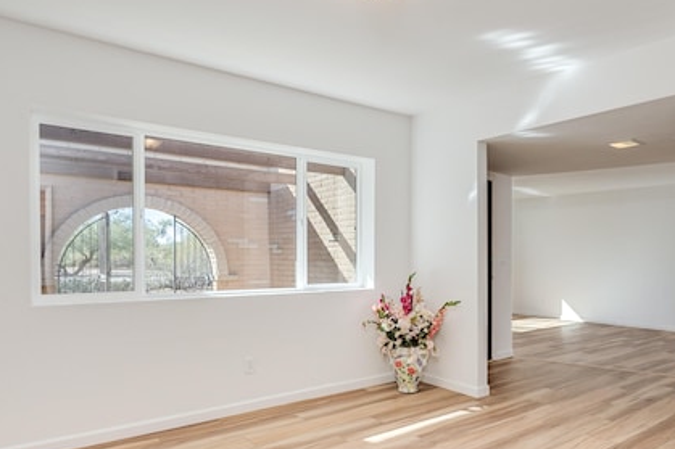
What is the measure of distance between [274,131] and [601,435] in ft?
10.8

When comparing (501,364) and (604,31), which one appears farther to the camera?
(501,364)

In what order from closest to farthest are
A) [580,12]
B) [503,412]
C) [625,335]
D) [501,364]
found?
[580,12] → [503,412] → [501,364] → [625,335]

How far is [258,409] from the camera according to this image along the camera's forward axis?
390 centimetres

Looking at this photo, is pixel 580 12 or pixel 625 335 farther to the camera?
pixel 625 335

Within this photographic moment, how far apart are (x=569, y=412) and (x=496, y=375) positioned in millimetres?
1277

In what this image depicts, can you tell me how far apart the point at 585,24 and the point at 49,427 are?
13.0 feet

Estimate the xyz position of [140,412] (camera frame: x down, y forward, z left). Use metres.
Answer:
(1.28, 3.46, 1.30)

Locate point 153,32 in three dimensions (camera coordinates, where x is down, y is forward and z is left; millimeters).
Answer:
(-1132, 3292, 1070)

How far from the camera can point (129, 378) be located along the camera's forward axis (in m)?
3.44

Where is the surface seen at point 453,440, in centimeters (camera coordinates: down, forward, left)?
(142, 309, -76)

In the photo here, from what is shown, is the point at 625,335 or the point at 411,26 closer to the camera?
the point at 411,26

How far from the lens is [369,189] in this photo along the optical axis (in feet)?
15.4

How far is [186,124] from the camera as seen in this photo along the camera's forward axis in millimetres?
3746

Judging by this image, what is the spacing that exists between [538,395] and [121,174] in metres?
3.67

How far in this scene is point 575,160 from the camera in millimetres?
4873

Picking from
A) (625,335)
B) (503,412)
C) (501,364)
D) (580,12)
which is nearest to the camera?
(580,12)

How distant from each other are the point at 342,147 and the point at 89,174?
1.92 meters

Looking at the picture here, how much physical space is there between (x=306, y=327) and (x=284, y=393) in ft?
1.84

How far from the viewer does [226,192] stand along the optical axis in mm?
4024

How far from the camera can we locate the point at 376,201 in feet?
15.2

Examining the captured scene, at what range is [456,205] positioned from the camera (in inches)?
172

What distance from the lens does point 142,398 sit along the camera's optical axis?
3473 mm
